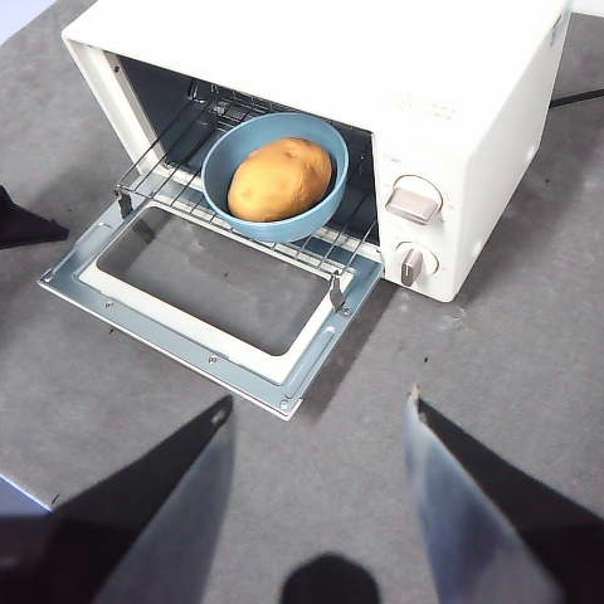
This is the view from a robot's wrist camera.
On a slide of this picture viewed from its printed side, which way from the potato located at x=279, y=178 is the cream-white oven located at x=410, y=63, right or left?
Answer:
right
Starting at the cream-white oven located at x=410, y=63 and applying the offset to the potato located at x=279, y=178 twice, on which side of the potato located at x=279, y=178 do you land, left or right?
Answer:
left
